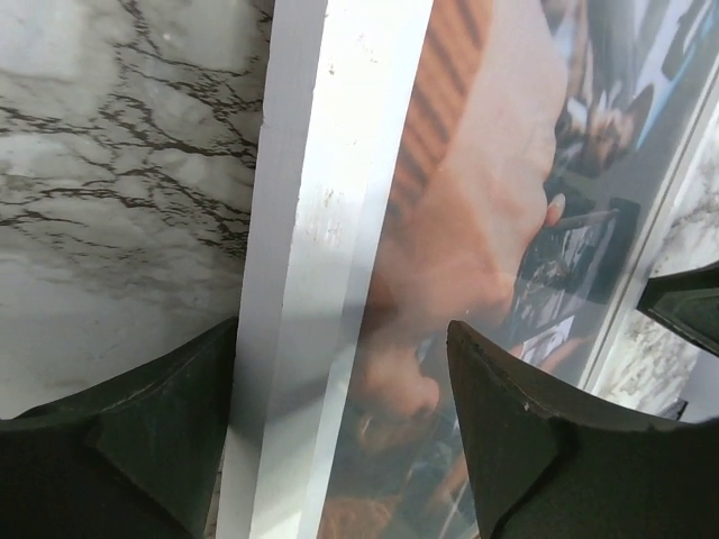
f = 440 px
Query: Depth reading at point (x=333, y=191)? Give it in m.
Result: 0.115 m
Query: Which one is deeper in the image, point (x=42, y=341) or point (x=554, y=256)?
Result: point (x=554, y=256)
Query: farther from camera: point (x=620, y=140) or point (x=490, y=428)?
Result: point (x=620, y=140)
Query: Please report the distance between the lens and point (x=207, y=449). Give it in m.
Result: 0.117 m
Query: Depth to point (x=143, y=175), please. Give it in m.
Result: 0.116 m
